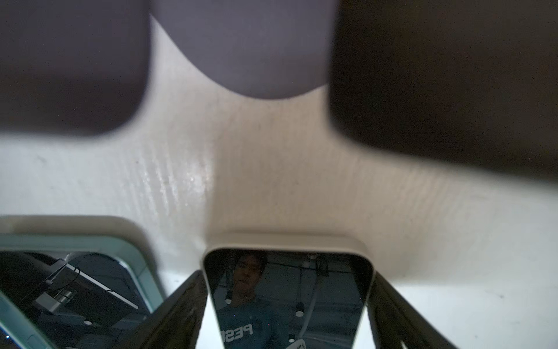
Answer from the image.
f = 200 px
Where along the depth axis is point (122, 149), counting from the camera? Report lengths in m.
About 0.072 m.

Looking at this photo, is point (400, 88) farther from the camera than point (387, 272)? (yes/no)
No.

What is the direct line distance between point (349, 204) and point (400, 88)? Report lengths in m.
About 0.042 m.

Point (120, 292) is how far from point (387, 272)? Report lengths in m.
About 0.126 m.

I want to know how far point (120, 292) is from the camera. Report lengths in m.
About 0.090 m.

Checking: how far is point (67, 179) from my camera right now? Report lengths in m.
About 0.077 m.

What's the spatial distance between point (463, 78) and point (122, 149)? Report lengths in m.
About 0.117 m.

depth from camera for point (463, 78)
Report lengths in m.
About 0.060 m.

